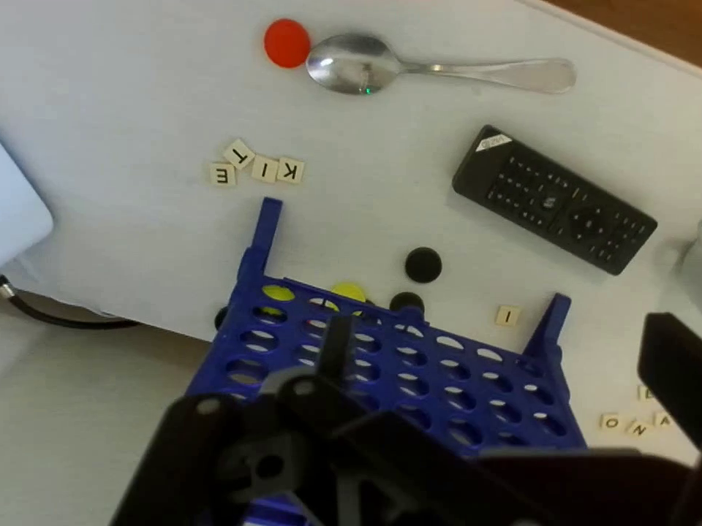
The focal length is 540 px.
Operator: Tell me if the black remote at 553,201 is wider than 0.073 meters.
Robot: no
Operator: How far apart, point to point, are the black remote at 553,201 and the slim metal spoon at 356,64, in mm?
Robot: 179 millimeters
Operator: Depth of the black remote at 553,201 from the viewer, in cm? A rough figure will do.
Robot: 42 centimeters
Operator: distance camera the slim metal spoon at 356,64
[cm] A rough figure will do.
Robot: 37 centimeters
